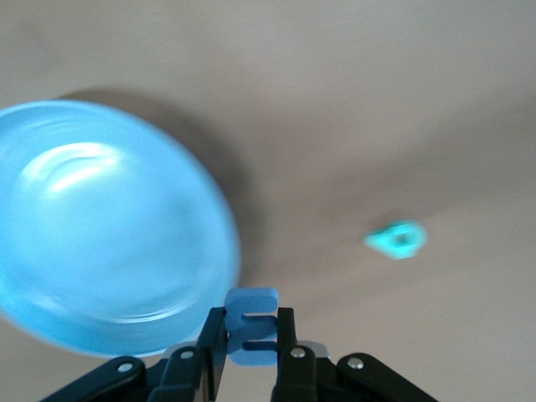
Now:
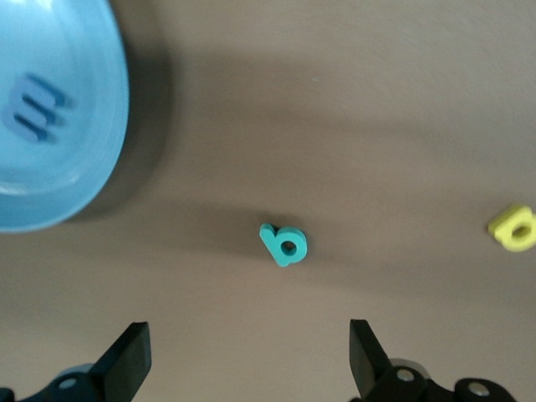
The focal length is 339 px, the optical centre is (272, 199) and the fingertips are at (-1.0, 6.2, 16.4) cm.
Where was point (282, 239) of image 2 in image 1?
[392, 236]
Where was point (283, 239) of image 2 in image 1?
[393, 236]
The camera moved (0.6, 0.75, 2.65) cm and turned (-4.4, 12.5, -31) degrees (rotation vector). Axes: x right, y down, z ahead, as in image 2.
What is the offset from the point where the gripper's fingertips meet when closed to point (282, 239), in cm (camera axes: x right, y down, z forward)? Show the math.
Same point in image 1: (392, 236)
Lens distortion: small
With the camera's turn undone = (392, 236) rotated by (4.4, -12.5, 31) degrees = (289, 244)
Shift in x = 289 - 282 = 7 px, too small to triangulate
Depth ~ 22.0 cm
Right of the camera = (x - centre x) * depth / focal length = (282 - 272) * 22.0 / 339 = 0.6 cm
Down from the camera = (y - centre y) * depth / focal length = (239 - 199) * 22.0 / 339 = 2.6 cm
From the fingertips = (right, down, depth) - fingertips = (0.6, 2.6, 22.0) - (-1.0, 6.2, 16.4) = (1.6, -3.6, 5.6) cm
Between the fingers? no
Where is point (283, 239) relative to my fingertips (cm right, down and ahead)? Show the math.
Same point in image 1: (393, 236)
Lens distortion: small
With the camera's turn undone = (393, 236) rotated by (4.4, -12.5, 31) degrees = (290, 245)
Shift in x = 290 - 283 = 7 px, too small to triangulate
Depth ~ 22.0 cm
Right of the camera = (x - centre x) * depth / focal length = (283 - 272) * 22.0 / 339 = 0.7 cm
Down from the camera = (y - centre y) * depth / focal length = (239 - 199) * 22.0 / 339 = 2.6 cm
From the fingertips = (right, down, depth) - fingertips = (0.7, 2.6, 22.0) - (-1.0, 6.2, 16.4) = (1.7, -3.6, 5.6) cm
Between the fingers? no
